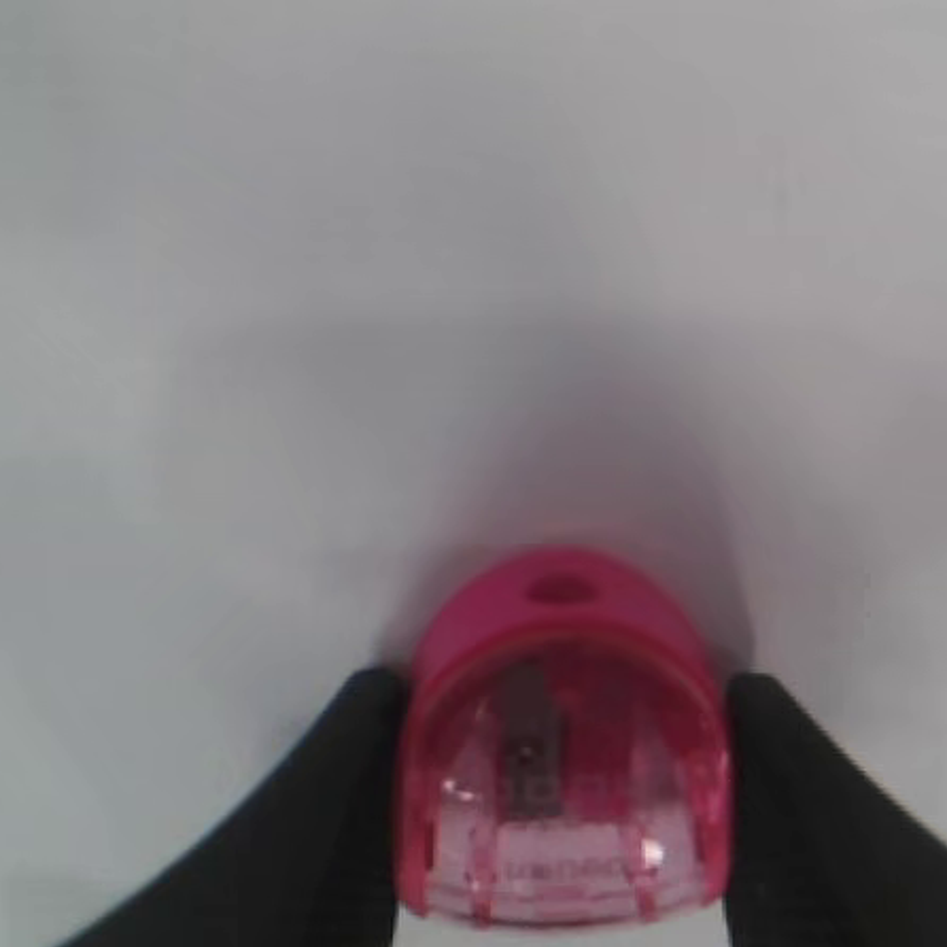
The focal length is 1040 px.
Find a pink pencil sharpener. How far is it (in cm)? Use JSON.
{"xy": [565, 784], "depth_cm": 10.7}
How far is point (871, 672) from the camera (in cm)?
12.1
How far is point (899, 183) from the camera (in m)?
0.104
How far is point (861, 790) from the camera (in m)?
0.090
